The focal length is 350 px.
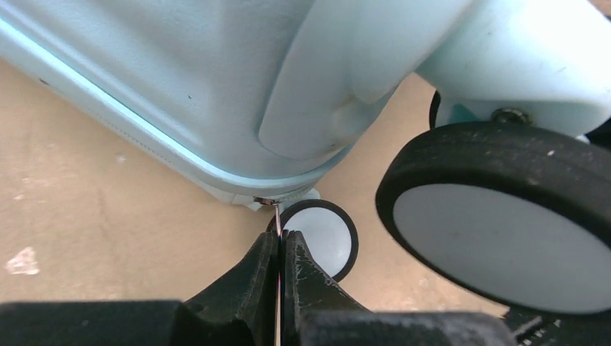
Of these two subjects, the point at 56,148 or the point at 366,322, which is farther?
the point at 56,148

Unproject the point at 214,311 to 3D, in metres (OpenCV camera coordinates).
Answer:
(-0.018, 0.027, 0.068)

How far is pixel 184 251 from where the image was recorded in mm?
234

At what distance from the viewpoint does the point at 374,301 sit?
0.856 ft

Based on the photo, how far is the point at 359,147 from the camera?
0.291 meters

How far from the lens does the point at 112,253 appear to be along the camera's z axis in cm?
22.2

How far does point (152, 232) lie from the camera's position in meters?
0.232

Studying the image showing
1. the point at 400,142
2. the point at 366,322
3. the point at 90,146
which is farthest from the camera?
the point at 400,142

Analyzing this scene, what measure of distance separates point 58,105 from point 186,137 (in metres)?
0.159

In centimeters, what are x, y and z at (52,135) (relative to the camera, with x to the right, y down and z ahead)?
(-17.0, -2.5, 23.1)

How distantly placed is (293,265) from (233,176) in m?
0.063

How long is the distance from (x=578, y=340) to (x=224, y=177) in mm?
334

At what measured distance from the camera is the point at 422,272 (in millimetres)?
277

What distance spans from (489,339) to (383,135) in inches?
10.97

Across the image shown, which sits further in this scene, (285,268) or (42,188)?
(42,188)

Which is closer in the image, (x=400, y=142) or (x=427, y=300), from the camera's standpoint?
(x=427, y=300)

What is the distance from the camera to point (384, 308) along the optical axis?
0.857 ft

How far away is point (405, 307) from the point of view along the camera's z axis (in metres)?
0.266

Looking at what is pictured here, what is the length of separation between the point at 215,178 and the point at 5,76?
0.196m

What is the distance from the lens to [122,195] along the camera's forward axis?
233 mm

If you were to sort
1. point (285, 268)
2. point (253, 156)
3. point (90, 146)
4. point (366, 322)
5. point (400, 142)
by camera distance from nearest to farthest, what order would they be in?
point (366, 322), point (285, 268), point (253, 156), point (90, 146), point (400, 142)

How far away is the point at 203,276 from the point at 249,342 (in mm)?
192

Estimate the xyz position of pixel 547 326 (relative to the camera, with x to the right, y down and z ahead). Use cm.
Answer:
(20.4, 13.0, 29.1)
